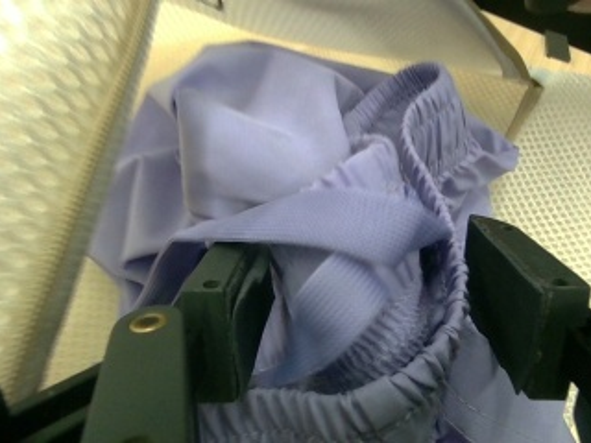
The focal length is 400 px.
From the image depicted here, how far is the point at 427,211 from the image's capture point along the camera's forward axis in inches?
3.58

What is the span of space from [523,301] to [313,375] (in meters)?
0.045

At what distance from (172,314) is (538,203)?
0.676 ft

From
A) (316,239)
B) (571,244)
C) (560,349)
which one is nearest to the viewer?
(560,349)

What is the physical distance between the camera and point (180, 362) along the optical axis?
58 mm

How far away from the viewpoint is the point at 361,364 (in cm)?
8.5

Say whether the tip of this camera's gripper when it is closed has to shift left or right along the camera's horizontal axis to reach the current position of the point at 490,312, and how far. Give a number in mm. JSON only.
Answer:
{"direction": "right", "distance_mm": 22}

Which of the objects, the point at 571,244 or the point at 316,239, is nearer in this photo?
the point at 316,239

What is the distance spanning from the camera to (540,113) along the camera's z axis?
23.2 cm

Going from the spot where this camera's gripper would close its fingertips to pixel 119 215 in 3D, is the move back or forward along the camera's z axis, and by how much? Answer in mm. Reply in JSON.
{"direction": "forward", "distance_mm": 59}

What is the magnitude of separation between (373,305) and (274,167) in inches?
1.59

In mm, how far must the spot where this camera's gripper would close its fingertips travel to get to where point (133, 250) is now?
86

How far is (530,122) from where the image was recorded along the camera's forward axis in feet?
0.747

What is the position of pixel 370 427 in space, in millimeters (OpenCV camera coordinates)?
(15, 40, 76)

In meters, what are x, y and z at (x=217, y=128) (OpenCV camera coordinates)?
(-0.019, -0.023, 0.101)

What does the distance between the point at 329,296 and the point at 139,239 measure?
3.69 inches

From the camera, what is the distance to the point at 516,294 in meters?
0.071

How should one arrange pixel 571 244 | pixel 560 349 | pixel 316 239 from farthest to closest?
1. pixel 571 244
2. pixel 316 239
3. pixel 560 349

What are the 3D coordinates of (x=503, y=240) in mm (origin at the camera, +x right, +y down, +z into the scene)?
(44, 4, 81)

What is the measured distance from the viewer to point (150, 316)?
6.7cm

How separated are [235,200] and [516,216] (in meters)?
0.166

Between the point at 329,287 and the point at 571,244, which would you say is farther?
the point at 571,244

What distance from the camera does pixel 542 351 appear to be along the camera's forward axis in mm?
65

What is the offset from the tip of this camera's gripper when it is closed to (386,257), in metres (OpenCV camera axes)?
(0.001, 0.000, -0.026)

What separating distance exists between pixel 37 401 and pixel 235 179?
5.7 cm

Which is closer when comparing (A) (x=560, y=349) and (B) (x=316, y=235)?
(A) (x=560, y=349)

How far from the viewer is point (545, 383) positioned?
0.067m
